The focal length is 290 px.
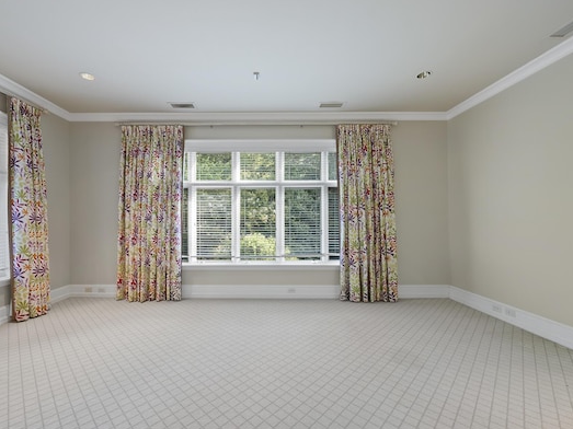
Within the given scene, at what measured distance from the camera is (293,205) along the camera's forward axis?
4.80 metres

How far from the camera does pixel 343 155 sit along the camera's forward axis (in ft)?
15.2

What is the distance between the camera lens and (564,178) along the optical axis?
10.2 feet

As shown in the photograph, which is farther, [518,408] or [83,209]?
[83,209]

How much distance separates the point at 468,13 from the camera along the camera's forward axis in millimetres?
2517

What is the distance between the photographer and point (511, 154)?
372 centimetres

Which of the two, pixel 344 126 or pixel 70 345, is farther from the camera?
pixel 344 126

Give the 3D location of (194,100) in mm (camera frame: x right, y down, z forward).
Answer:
(-1283, -1575, 3971)

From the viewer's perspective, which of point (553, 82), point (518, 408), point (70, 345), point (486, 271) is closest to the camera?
point (518, 408)

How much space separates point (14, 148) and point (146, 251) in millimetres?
2046

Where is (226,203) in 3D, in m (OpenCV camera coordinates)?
(-1.00, -0.18, 4.71)

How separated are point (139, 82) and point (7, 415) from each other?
3.35 m

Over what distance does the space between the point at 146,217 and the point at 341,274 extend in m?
3.11

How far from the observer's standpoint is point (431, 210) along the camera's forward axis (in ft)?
15.7

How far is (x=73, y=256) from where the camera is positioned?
4.35m

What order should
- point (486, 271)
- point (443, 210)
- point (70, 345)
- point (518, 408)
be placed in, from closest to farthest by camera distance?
1. point (518, 408)
2. point (70, 345)
3. point (486, 271)
4. point (443, 210)

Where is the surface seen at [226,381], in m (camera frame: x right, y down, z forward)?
(-0.47, 1.29, 2.19)

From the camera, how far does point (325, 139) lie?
15.5 feet

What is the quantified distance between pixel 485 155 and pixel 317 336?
3224 millimetres

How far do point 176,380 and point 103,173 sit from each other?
3.60 metres

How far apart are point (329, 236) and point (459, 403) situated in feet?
9.62

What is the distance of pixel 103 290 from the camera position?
14.3ft

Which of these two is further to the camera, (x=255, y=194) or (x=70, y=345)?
(x=255, y=194)
